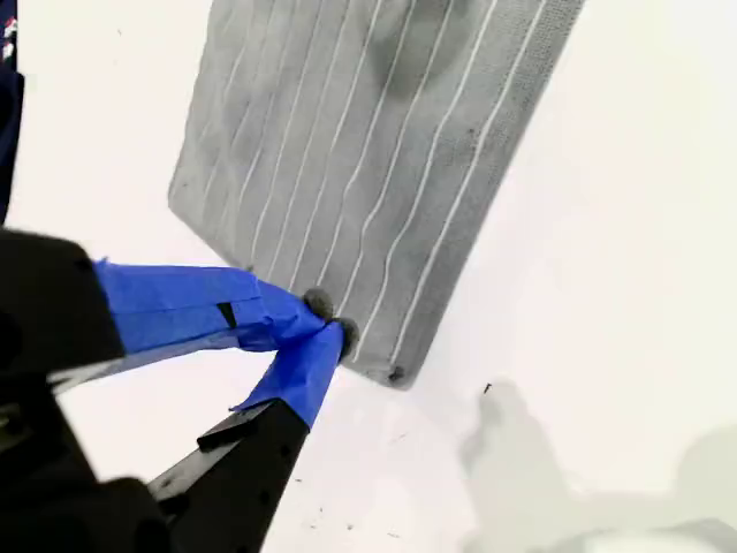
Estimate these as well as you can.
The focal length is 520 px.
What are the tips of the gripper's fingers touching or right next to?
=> The edge of the grey striped cloth
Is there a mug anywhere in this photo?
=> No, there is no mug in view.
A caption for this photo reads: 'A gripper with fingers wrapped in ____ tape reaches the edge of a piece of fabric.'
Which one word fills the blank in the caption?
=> Blue
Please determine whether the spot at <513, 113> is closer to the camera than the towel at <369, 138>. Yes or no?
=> Yes.
